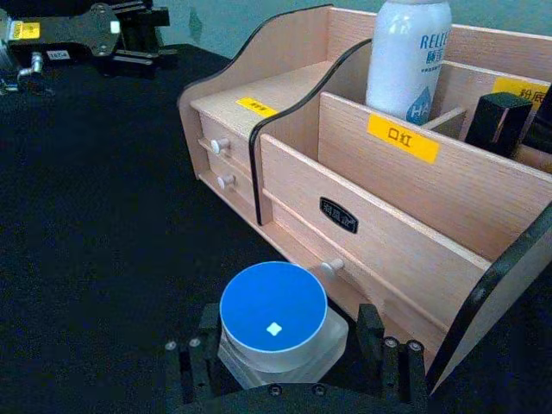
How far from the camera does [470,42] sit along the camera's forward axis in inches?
10.18

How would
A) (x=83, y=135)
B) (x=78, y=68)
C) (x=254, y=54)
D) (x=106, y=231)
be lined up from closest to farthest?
1. (x=106, y=231)
2. (x=254, y=54)
3. (x=83, y=135)
4. (x=78, y=68)

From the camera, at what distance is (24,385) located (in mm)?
200

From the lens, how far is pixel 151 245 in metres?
0.287

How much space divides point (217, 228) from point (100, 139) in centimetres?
25.8

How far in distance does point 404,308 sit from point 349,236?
0.165 ft

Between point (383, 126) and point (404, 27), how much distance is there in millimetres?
57

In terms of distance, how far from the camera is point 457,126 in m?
0.231

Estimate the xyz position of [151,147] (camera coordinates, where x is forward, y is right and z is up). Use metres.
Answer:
(0.425, -0.153, 0.075)

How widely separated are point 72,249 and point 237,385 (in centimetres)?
19.0

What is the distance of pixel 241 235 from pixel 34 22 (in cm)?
29.0

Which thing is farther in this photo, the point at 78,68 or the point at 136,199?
the point at 78,68

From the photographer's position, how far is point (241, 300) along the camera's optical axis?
17.4 centimetres

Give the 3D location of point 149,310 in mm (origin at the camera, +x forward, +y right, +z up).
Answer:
(237, -87, -72)

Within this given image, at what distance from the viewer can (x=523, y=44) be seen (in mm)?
233

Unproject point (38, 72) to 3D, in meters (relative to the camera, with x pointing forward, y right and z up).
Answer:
(0.307, -0.215, 0.123)

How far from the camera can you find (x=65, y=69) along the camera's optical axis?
0.711 metres

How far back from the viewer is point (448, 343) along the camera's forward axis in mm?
148

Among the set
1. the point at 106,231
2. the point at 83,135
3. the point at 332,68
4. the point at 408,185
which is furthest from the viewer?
the point at 83,135

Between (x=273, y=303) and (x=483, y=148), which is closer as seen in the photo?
(x=273, y=303)

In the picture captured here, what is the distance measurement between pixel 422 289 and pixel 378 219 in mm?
41

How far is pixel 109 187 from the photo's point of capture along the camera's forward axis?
0.358 m
